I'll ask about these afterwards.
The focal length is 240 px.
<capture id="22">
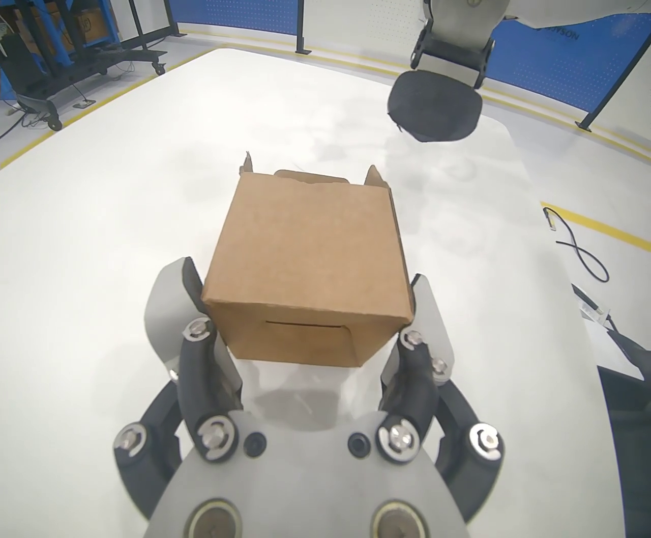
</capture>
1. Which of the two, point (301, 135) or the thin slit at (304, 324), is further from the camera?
Point (301, 135).
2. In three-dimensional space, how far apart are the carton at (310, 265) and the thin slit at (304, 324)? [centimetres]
Around 2.5 centimeters.
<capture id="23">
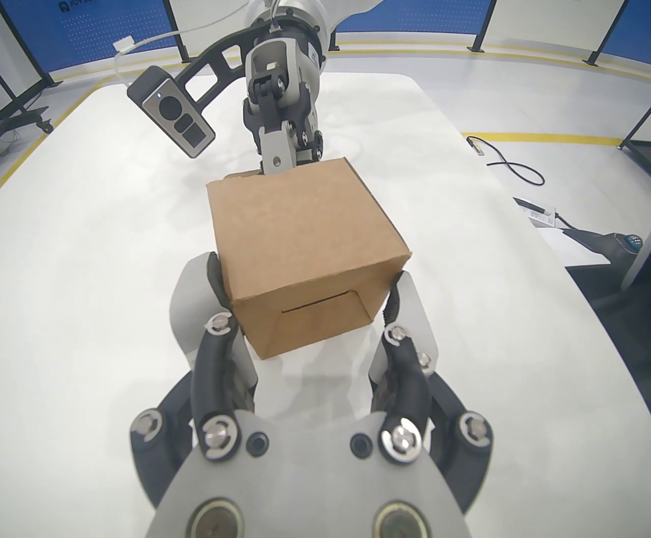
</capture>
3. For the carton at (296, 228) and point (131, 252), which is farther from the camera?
Point (131, 252).
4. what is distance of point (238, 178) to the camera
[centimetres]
Around 13.7 centimeters.
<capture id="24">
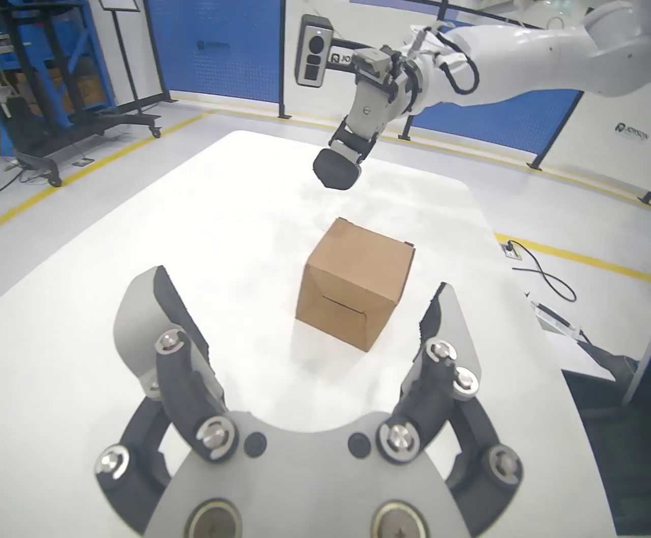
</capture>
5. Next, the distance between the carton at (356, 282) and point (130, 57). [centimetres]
Around 369.4 centimeters.
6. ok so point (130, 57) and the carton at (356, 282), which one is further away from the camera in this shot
Point (130, 57).
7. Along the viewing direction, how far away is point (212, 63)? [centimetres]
Around 258.3 centimeters.
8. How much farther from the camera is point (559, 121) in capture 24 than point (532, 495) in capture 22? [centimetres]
207.5 centimeters.
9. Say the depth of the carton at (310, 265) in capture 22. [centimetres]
Around 10.1 centimeters.
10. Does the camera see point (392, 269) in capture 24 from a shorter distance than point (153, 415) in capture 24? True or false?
False.
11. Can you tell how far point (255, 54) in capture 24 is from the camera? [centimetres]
Around 243.6 centimeters.
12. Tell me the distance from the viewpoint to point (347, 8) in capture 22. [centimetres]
Around 203.7 centimeters.
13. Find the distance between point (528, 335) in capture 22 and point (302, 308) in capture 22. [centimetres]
Around 21.0 centimeters.
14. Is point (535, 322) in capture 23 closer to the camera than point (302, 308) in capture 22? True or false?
False.
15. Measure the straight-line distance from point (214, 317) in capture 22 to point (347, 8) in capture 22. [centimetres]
Around 312.0 centimeters.
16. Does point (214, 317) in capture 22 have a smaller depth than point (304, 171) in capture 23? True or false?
True.
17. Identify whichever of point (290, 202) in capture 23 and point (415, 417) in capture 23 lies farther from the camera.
Point (290, 202) in capture 23.
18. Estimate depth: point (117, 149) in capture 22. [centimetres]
Around 25.9 centimeters.
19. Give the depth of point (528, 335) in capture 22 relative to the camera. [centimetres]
Around 19.0 centimeters.
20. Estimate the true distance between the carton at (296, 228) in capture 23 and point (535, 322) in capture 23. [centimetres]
Around 19.6 centimeters.
